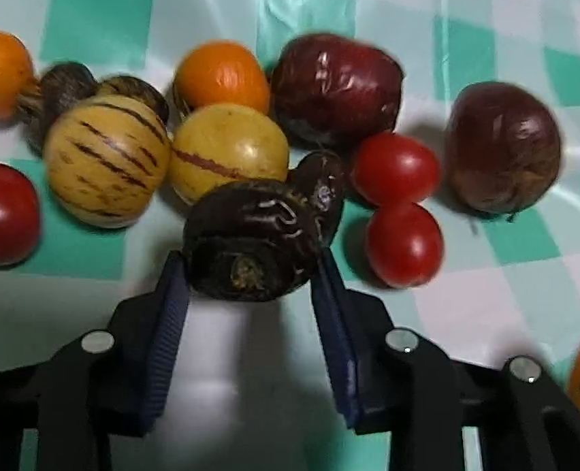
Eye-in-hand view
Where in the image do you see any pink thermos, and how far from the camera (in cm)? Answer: I don't see any pink thermos in this image.
Find a wrinkled maroon fruit and give the pixel. Answer: (336, 90)
